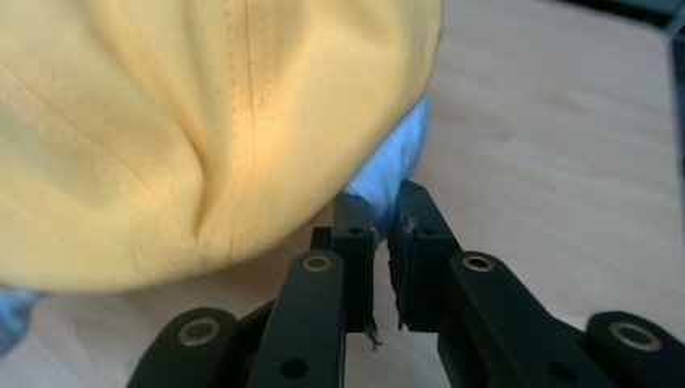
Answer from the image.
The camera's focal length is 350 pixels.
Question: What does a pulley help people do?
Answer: A pulley helps people lift or move loads by changing the direction of a pulling force.

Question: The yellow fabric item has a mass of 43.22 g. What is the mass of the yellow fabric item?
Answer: 43.22 g

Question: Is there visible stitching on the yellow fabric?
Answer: Yes, lines of stitching run along the yellow fabric.

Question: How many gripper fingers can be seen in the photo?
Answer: Two gripper fingers can be seen.

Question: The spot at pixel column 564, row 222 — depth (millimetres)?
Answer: 205 millimeters

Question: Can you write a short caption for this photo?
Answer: A black robotic gripper closes on the edge of a fabric item resting on a pale surface.

